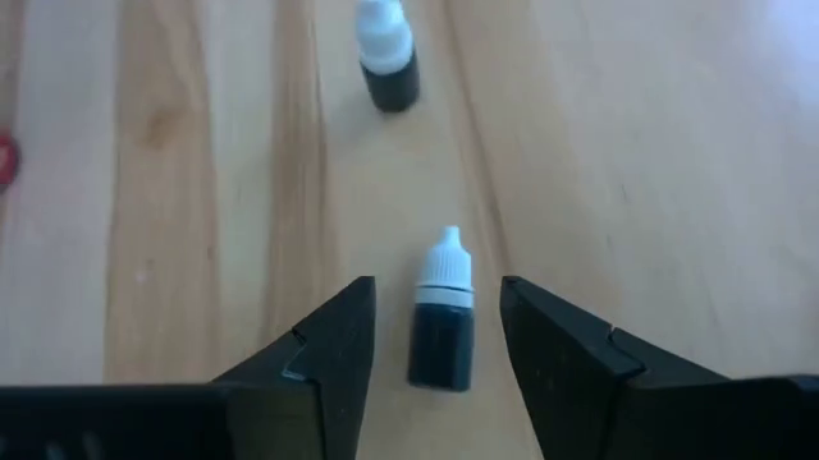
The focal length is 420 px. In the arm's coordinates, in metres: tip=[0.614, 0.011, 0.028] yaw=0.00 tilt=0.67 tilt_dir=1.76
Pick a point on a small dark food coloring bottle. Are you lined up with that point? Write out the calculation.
Small dark food coloring bottle: at (442, 344)
Spot straight below the gripper: (451, 306)
Gap right in the image ≈ -0.003 m
Gap up in the image ≈ -0.011 m
Image right, in the arm's axes = (cos(yaw), sin(yaw)) = (cos(0.00), sin(0.00)) = (1.000, 0.000)
Image up, in the arm's axes = (-sin(yaw), cos(yaw)) = (0.000, 1.000)
Move = gap right × image right + gap up × image up = -0.003 × (1.000, 0.000) + (-0.011) × (0.000, 1.000) = (-0.003, -0.011) m
New position = tip + move = (0.614, 0.011) + (-0.003, -0.011) = (0.611, 0.000) m
Length of the move = √((-0.003)² + (-0.011)²) = 0.011 m
Lined up (within 0.02 m)? 0.011 < 0.02, so yes
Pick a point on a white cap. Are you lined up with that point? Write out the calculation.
White cap: at (381, 27)
Spot straight below the gripper: (451, 306)
Gap right in the image ≈ -0.016 m
Gap up in the image ≈ 0.078 m
Image right, in the arm's axes = (cos(yaw), sin(yaw)) = (cos(0.00), sin(0.00)) = (1.000, 0.000)
Image up, in the arm's axes = (-sin(yaw), cos(yaw)) = (0.000, 1.000)
Move = gap right × image right + gap up × image up = -0.016 × (1.000, 0.000) + 0.078 × (0.000, 1.000) = (-0.016, 0.078) m
New position = tip + move = (0.614, 0.011) + (-0.016, 0.078) = (0.598, 0.089) m
Length of the move = √((-0.016)² + 0.078²) = 0.080 m
Lined up (within 0.02 m)? 0.080 ≥ 0.02, so no
